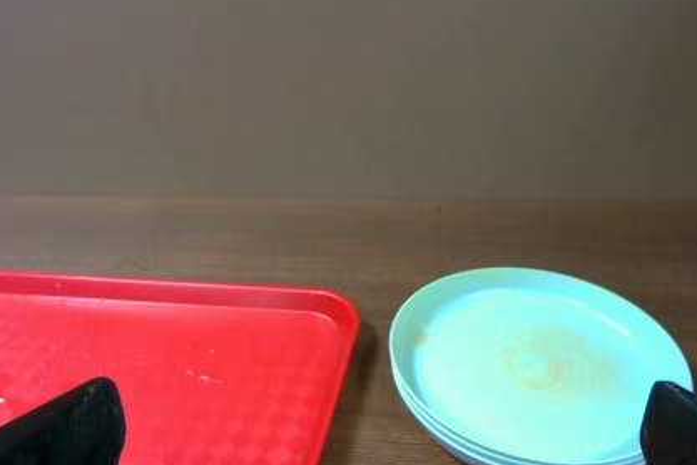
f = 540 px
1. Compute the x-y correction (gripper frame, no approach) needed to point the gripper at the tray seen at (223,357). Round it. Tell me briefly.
Shift 0.12 m to the left and 0.19 m down.
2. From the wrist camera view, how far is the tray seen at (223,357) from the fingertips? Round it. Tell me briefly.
About 0.32 m straight-line.
